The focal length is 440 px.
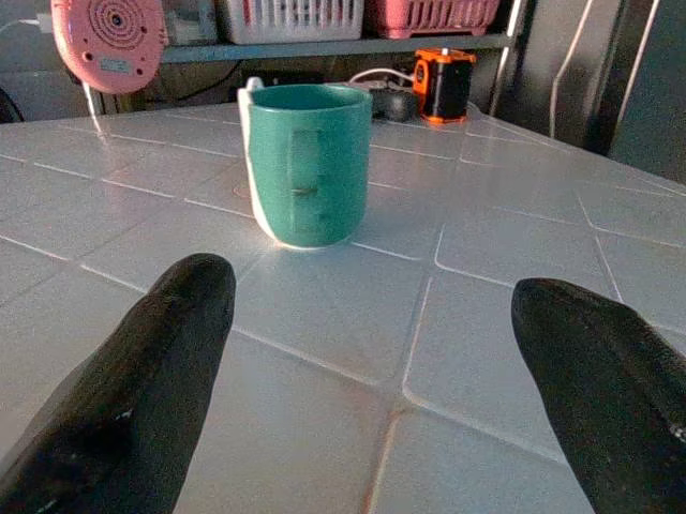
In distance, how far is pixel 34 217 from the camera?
0.339 metres

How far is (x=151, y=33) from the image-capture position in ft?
1.943

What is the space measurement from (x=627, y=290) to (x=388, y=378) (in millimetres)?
164

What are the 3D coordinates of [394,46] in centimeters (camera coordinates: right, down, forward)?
(8.5, -36.1, 75.1)

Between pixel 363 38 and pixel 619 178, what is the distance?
49.0cm

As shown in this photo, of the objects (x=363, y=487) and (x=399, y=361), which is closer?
(x=363, y=487)

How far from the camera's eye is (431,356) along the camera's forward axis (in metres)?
0.210

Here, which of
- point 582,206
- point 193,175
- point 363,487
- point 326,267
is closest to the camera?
point 363,487

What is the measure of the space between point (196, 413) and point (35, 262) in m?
0.267

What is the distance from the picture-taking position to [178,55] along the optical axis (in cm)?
64.2

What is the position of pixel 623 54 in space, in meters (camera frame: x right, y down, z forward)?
(0.449, -0.324, 0.700)

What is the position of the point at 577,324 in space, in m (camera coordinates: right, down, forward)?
(0.041, 0.013, 0.077)

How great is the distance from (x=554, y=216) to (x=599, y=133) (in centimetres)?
53.0

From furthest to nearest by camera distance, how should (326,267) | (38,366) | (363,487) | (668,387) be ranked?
(326,267) > (38,366) > (363,487) > (668,387)

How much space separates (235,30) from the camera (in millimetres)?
655

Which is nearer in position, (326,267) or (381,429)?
(381,429)

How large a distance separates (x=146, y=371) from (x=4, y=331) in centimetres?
22.0

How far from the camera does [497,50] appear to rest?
0.864m

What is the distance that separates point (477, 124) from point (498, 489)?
53.6cm

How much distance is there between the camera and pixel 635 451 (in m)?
0.063

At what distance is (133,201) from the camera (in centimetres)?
36.5

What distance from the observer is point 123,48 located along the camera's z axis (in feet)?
1.874

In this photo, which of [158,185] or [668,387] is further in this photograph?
[158,185]
